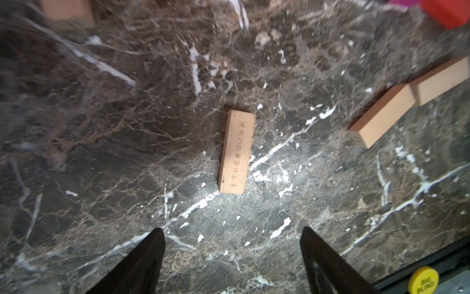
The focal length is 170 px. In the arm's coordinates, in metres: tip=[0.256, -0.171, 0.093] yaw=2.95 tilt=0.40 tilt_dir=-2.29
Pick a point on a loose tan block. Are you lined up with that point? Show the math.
Loose tan block: pixel (236, 153)
Spot straight below the gripper: (216, 187)
Offset right in the picture ≈ 0.019 m
Offset up in the picture ≈ 0.033 m
Picture right, in the arm's axes = (cos(yaw), sin(yaw)) = (cos(2.95), sin(2.95)) = (-0.982, 0.190)
Picture up, in the arm's axes = (-sin(yaw), cos(yaw)) = (-0.190, -0.982)
Move = offset right · picture right + offset up · picture up = 0.019 · (-0.982, 0.190) + 0.033 · (-0.190, -0.982) = (-0.025, -0.029) m
New position = tip + move = (0.256, -0.171) + (-0.025, -0.029) = (0.231, -0.200) m
Length of the move = √((-0.025)² + (-0.029)²) = 0.038 m
Lined up (within 0.02 m)? 0.038 ≥ 0.02, so no
